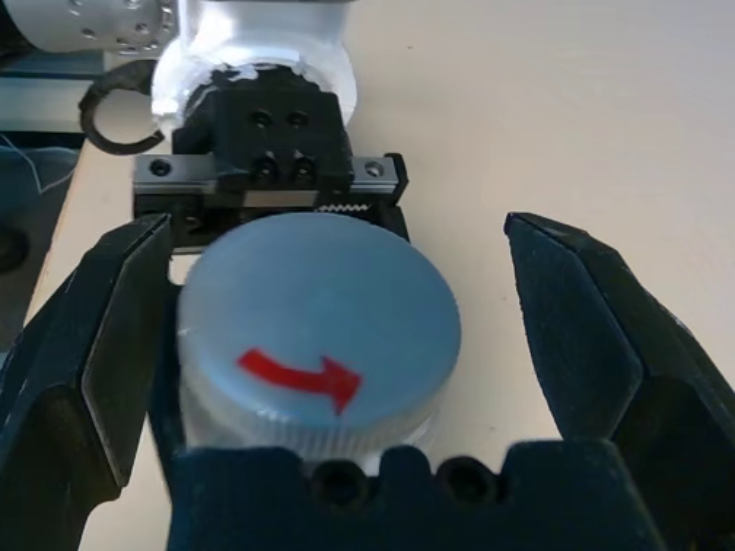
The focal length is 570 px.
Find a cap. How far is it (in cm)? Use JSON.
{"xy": [318, 318], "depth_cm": 10.2}
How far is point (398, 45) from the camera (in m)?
0.473
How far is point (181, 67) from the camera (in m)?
0.177
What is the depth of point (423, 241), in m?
0.330
